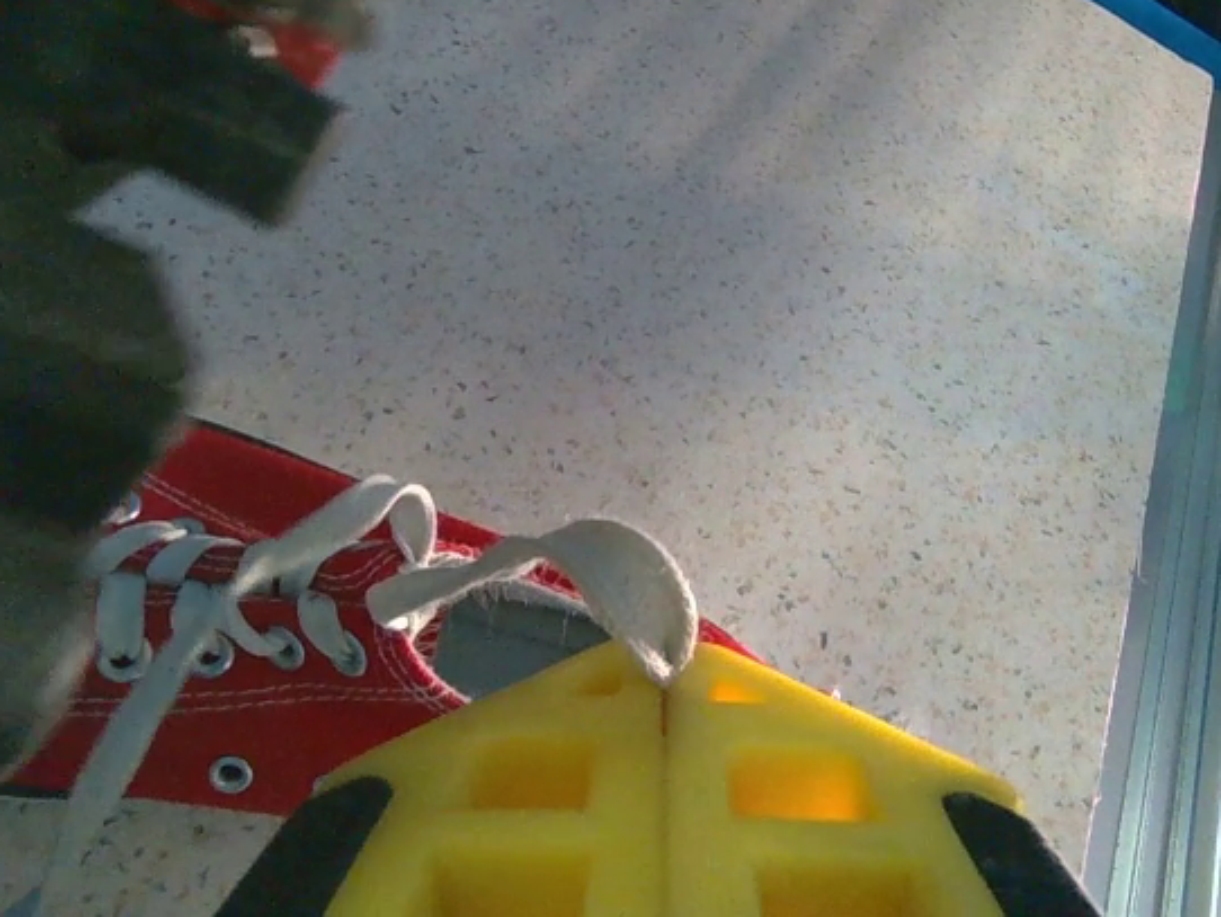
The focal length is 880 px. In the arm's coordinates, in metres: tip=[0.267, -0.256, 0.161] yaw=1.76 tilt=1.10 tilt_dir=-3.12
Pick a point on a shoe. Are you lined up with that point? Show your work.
Shoe: pixel (269, 674)
Going straight down, the gripper lands at: (477, 849)
Error right in the picture ≈ -0.051 m
Error up in the picture ≈ 0.023 m
Picture right, in the arm's axes = (cos(yaw), sin(yaw)) = (cos(1.76), sin(1.76)) = (-0.188, 0.982)
Picture up, in the arm's axes = (-sin(yaw), cos(yaw)) = (-0.982, -0.188)
Move = error right × picture right + error up × picture up = -0.051 × (-0.188, 0.982) + 0.023 × (-0.982, -0.188) = (-0.013, -0.054) m
Target = tip + move = (0.267, -0.256) + (-0.013, -0.054) = (0.254, -0.310) m
Length of the move = √((-0.013)² + (-0.054)²) = 0.056 m
Lined up (within 0.02 m)? 0.056 ≥ 0.02, so no
